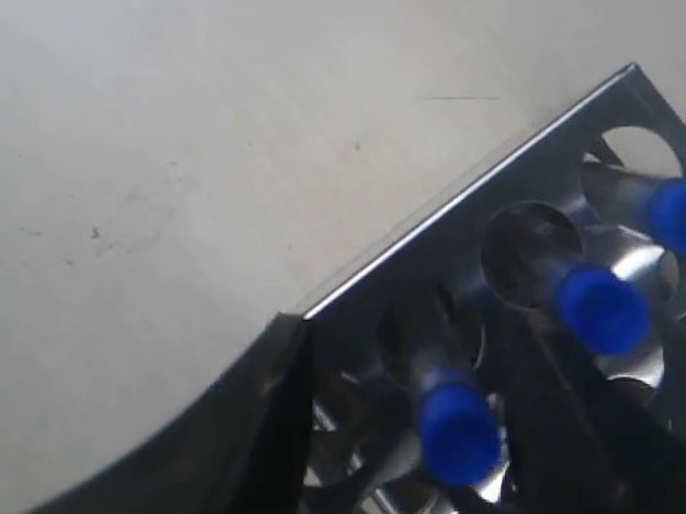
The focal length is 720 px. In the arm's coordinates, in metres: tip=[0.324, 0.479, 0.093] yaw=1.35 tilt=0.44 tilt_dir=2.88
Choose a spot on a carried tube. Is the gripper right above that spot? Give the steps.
Carried tube: pixel (457, 430)
Spot straight below the gripper: (413, 365)
Offset right in the image ≈ 0.005 m
Offset up in the image ≈ -0.005 m
Image right, in the arm's axes = (cos(yaw), sin(yaw)) = (cos(1.35), sin(1.35)) = (0.219, 0.976)
Image up, in the arm's axes = (-sin(yaw), cos(yaw)) = (-0.976, 0.219)
Move = offset right × image right + offset up × image up = 0.005 × (0.219, 0.976) + (-0.005) × (-0.976, 0.219) = (0.006, 0.004) m
New position = tip + move = (0.324, 0.479) + (0.006, 0.004) = (0.330, 0.483) m
Length of the move = √(0.006² + 0.004²) = 0.007 m
Lined up (within 0.02 m)? 0.007 < 0.02, so yes
